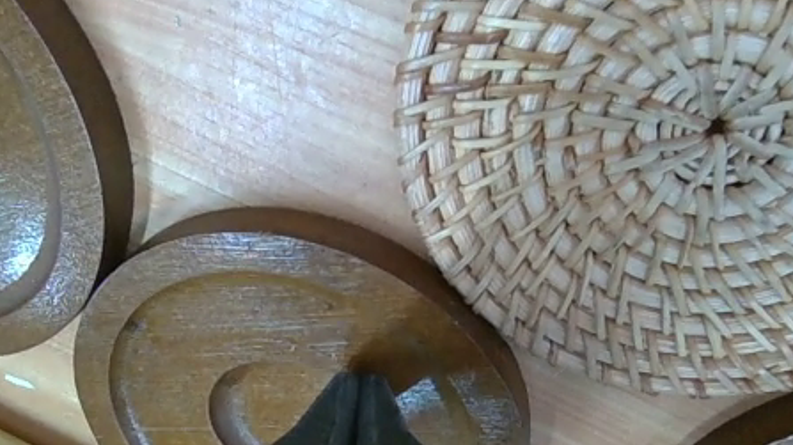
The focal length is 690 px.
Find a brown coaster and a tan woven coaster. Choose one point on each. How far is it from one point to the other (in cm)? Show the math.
Brown coaster: pixel (213, 337), depth ≈ 15.5 cm
Tan woven coaster: pixel (680, 128), depth ≈ 11.5 cm
Offset in the image plane ≈ 9.5 cm
Depth offset = 15.5 - 11.5 = 4.0 cm
Total distance = √(offset in the image plane² + depth offset²) = √(9.5² + 4.0²) = 10.3 cm
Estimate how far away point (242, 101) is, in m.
0.131
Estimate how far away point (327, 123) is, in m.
0.129
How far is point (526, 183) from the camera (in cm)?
12.5
